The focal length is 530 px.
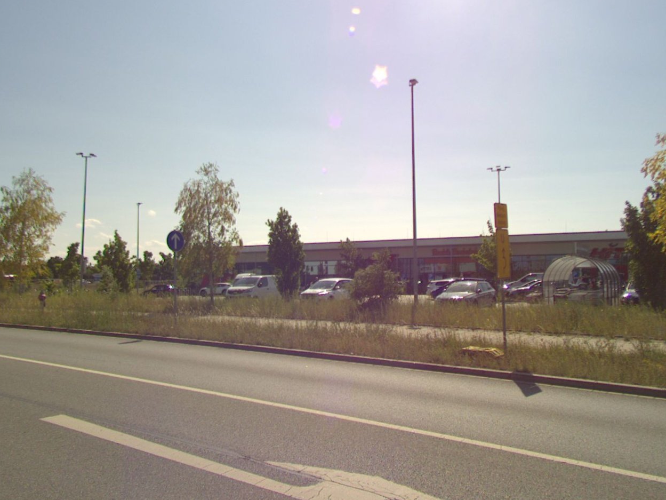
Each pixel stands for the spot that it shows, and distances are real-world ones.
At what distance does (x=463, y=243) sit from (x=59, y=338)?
53.4m

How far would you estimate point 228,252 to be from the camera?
2310 centimetres

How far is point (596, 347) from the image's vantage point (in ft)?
33.6

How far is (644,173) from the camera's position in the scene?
1408cm

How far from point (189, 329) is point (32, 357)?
461 cm

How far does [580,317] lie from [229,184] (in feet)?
51.9

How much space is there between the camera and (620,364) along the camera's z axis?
8711 millimetres

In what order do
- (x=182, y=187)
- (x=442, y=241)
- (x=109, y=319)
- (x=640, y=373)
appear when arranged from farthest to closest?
(x=442, y=241)
(x=182, y=187)
(x=109, y=319)
(x=640, y=373)

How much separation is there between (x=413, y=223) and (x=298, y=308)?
26.9 ft

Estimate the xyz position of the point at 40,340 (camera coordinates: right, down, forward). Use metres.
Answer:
(-7.49, 2.23, 13.12)

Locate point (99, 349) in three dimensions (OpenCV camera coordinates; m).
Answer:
(-5.02, 2.08, 11.09)

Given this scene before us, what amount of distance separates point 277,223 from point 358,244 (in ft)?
127

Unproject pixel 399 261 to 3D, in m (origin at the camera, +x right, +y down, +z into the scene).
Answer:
(8.36, 1.38, 68.87)

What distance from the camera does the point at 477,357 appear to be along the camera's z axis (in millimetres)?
9765

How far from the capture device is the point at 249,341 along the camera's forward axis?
38.6ft

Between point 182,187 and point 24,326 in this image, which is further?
point 182,187

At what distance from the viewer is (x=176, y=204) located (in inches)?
929

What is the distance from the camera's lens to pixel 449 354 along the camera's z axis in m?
9.97

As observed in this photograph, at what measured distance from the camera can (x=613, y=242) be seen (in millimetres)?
61504

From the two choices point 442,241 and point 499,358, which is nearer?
point 499,358

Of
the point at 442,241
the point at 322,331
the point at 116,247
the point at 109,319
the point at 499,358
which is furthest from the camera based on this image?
the point at 442,241

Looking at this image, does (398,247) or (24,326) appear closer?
(24,326)

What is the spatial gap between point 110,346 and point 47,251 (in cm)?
2343
